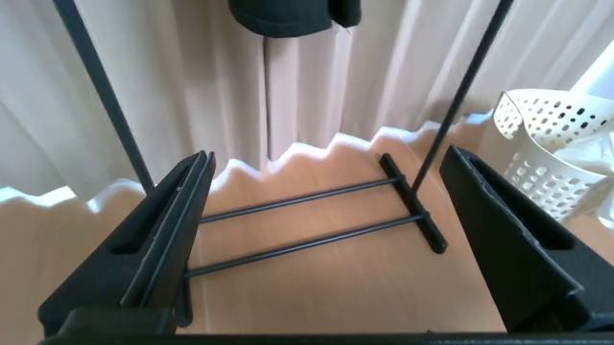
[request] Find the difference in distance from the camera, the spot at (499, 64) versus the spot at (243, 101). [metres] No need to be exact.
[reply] 0.25 metres
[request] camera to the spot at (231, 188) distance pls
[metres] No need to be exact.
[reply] 1.08 metres
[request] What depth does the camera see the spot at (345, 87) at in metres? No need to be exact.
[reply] 1.05 metres
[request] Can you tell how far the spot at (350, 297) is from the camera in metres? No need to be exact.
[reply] 0.85 metres
